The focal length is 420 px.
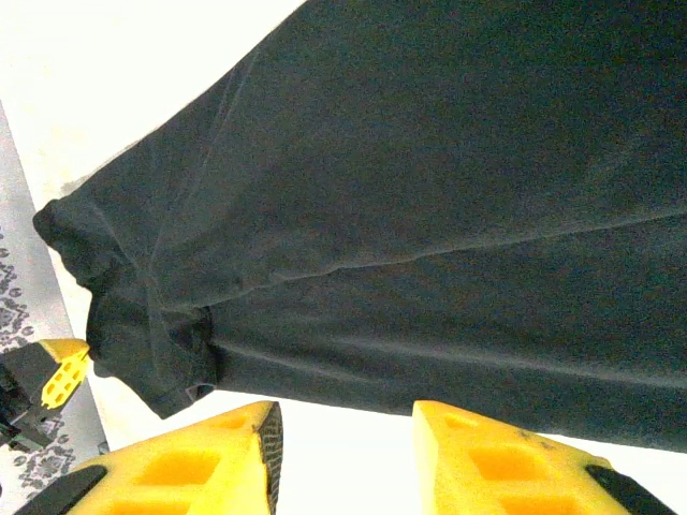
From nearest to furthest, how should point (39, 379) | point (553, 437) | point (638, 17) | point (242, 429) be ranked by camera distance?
point (242, 429) < point (638, 17) < point (553, 437) < point (39, 379)

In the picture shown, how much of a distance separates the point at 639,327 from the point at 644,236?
3.5cm

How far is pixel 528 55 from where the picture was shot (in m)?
0.16

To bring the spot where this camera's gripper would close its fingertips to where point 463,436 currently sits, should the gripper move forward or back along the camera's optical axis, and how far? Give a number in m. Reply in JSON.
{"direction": "back", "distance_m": 0.021}

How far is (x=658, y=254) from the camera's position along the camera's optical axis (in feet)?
0.49

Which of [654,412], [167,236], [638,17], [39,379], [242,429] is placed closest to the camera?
[242,429]

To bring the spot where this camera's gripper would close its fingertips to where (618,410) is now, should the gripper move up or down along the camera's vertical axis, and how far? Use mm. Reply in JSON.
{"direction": "down", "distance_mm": 26}

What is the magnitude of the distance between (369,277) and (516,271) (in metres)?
0.08

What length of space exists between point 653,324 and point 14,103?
694 mm

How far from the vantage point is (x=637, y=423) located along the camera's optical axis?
6.63 inches

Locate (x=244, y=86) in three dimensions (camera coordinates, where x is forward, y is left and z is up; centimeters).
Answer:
(26.2, 6.2, 11.0)

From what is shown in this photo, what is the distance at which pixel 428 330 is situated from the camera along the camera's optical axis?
219mm

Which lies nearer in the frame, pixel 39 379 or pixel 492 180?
pixel 492 180

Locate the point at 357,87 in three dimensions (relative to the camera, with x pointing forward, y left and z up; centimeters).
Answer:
(21.2, -0.7, 8.8)

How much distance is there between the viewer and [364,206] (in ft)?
0.75

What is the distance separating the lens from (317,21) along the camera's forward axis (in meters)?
0.22

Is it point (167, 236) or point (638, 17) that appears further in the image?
point (167, 236)

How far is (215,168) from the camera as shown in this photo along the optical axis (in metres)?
0.29

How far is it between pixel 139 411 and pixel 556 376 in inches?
20.04

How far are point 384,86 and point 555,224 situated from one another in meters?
0.10

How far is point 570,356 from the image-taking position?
0.18 m

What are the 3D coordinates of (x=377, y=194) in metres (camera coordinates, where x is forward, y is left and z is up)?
(0.221, -0.018, 0.035)

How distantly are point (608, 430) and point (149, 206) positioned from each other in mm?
342

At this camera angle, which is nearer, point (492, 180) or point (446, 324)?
point (492, 180)

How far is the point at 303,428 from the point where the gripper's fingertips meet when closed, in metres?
0.24

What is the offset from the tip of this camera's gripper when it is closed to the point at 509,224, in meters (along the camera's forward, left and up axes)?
(0.089, -0.071, 0.051)

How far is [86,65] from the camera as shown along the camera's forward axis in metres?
0.39
